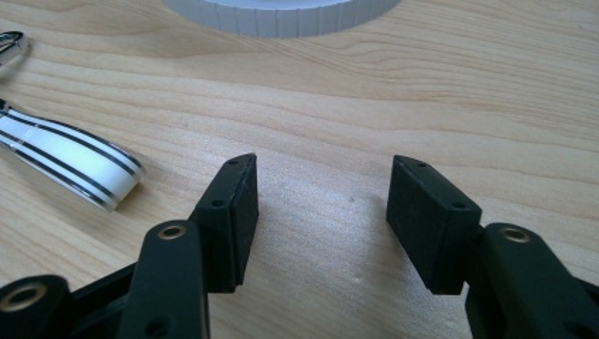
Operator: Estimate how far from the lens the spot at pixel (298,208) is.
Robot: 0.110 meters
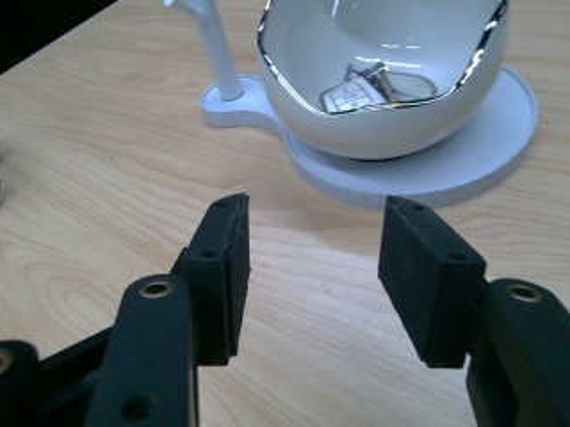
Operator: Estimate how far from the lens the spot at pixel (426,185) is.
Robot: 0.223 meters
